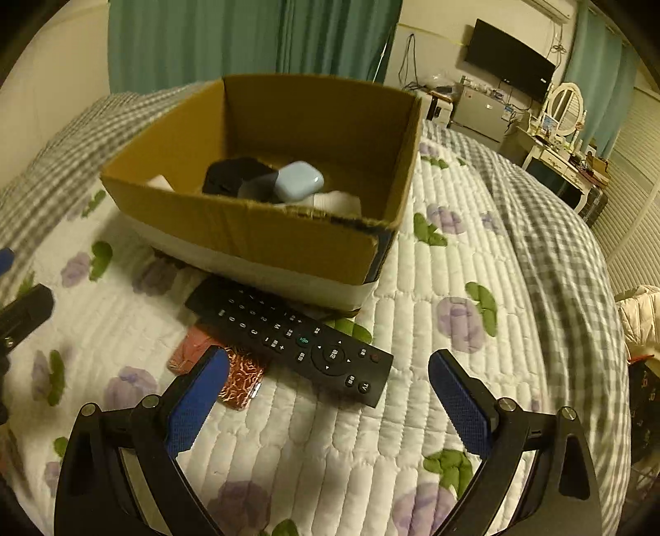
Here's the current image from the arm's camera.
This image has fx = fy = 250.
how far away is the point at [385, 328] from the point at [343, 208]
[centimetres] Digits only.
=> 9.6
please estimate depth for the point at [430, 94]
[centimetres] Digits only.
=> 125.0
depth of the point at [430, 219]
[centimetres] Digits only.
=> 24.8
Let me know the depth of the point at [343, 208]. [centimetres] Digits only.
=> 19.0
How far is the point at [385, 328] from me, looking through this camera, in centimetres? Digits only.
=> 18.4
